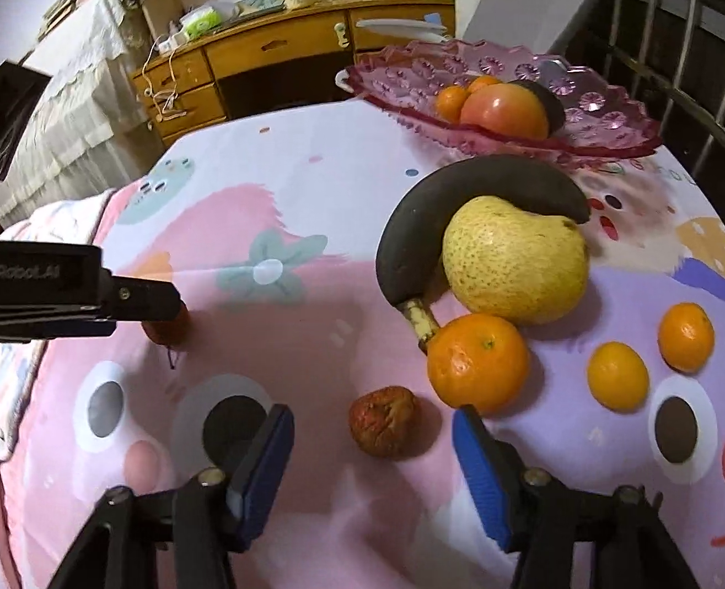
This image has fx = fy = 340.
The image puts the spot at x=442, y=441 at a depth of 14.0 centimetres.
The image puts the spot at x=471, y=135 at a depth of 17.0 centimetres.
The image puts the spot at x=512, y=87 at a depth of 19.4 centimetres.
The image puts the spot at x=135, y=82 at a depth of 87.4 centimetres.
